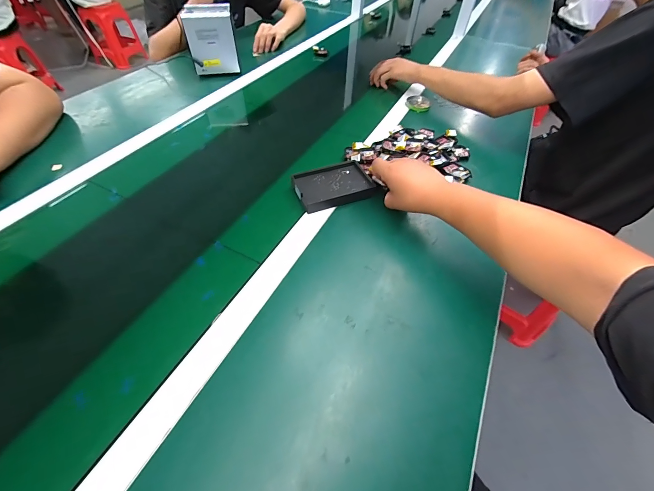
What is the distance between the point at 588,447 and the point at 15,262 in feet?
5.712

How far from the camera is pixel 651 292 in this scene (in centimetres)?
26.1

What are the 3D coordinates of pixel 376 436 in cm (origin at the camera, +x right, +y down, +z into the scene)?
(5.4, 20.8, 32.7)

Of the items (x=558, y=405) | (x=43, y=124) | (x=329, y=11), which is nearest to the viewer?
(x=43, y=124)

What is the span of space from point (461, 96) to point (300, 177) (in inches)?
18.04

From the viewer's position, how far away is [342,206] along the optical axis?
1.787 feet

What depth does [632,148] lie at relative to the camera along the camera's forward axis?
2.015ft

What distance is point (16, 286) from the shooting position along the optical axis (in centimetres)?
71.6

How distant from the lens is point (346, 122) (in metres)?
0.763

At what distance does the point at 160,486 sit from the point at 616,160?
0.945m

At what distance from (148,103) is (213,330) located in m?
0.716

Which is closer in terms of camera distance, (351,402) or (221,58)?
(351,402)

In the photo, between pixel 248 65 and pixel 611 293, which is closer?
pixel 611 293

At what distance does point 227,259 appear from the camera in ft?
1.547

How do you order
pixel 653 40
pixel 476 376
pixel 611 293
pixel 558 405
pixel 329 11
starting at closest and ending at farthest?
pixel 611 293 → pixel 476 376 → pixel 653 40 → pixel 558 405 → pixel 329 11

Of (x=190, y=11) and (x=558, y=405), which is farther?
(x=558, y=405)

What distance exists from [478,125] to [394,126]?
255mm

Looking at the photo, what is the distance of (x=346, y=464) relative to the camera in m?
0.311

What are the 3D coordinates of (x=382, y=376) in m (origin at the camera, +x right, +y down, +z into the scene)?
(0.068, 0.160, 0.367)

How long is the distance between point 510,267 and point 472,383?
0.151 metres

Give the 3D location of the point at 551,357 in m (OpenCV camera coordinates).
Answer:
(0.864, 0.429, 1.153)

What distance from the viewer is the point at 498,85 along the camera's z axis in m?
0.652

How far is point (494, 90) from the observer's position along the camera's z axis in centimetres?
65.7
